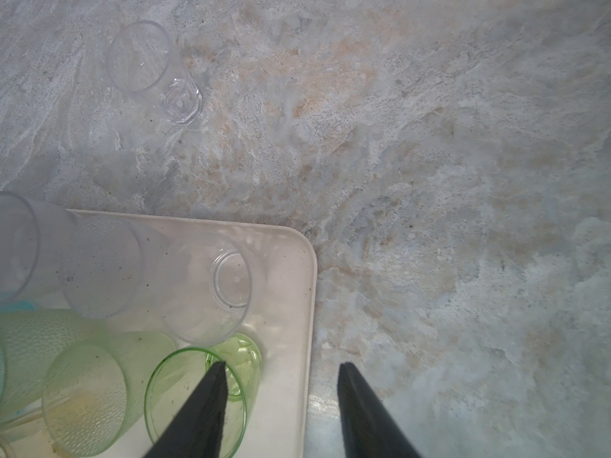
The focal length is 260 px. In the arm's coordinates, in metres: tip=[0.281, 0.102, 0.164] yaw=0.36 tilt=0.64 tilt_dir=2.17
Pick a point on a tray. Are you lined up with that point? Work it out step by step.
Tray: pixel (277, 324)
Spot straight below the gripper: (308, 314)
Error right in the picture ~ -0.030 m
Error up in the picture ~ -0.010 m
Picture right, in the arm's axes = (cos(yaw), sin(yaw)) = (cos(0.36), sin(0.36)) = (0.936, 0.352)
Picture up, in the arm's axes = (-sin(yaw), cos(yaw)) = (-0.352, 0.936)
Move = error right * picture right + error up * picture up = -0.030 * (0.936, 0.352) + (-0.010) * (-0.352, 0.936) = (-0.025, -0.020) m
New position = tip + move = (0.281, 0.102) + (-0.025, -0.020) = (0.256, 0.082) m
Length of the move = sqrt((-0.025)**2 + (-0.020)**2) = 0.032 m
Lined up (within 0.02 m)? 0.032 >= 0.02, so no
